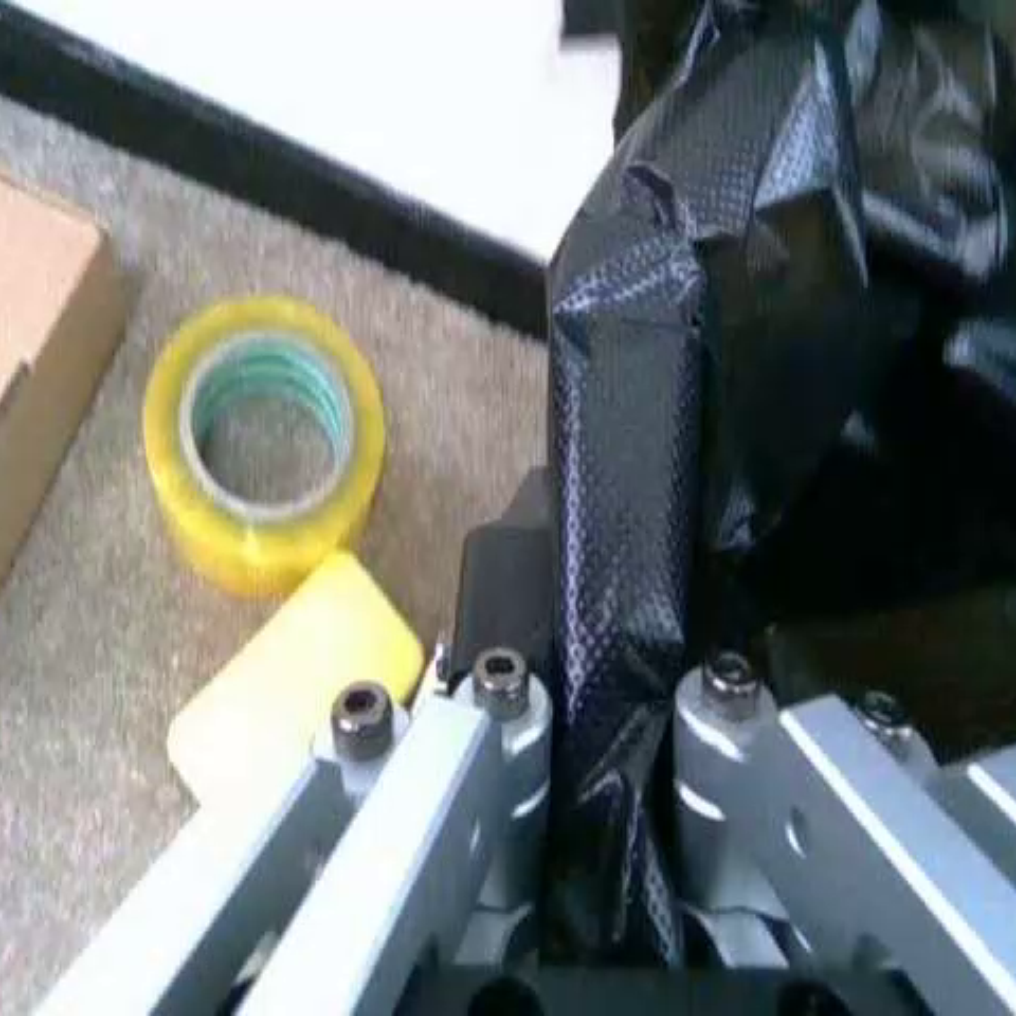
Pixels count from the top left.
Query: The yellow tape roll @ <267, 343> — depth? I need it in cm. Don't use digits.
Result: Thirty-eight centimetres
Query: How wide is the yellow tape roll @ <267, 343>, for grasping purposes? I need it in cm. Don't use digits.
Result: Twelve centimetres
